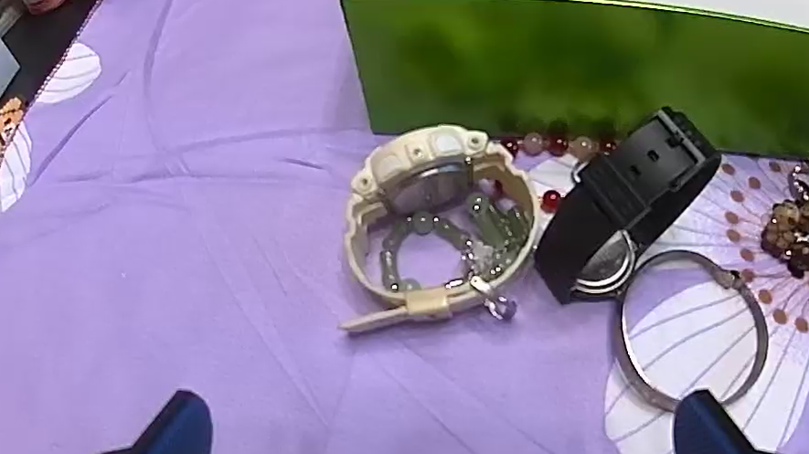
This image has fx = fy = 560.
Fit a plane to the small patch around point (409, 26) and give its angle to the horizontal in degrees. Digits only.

90

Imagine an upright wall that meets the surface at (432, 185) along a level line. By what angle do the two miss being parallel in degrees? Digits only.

6

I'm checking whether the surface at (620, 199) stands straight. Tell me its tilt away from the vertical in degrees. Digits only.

44

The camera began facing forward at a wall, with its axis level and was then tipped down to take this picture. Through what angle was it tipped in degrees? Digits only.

60

